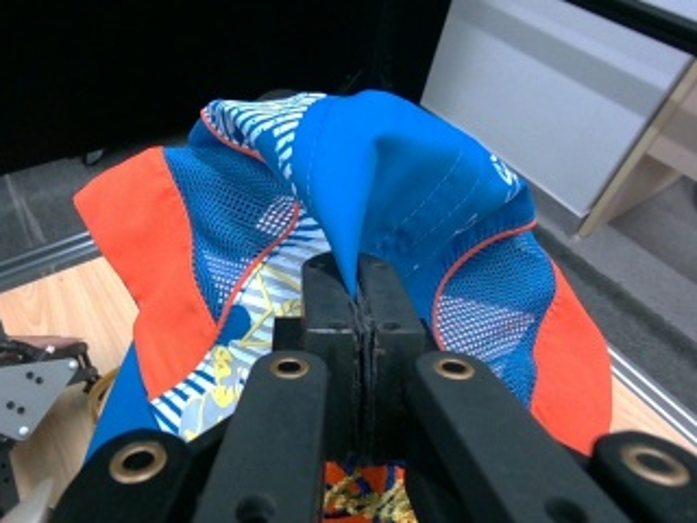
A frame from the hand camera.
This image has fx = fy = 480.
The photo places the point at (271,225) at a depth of 6 in.
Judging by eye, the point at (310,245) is 6 in from the camera.
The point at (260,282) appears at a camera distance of 6 in.
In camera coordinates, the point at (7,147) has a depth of 49 in.
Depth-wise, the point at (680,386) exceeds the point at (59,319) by 31 in.
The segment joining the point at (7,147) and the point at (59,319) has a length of 43 in.
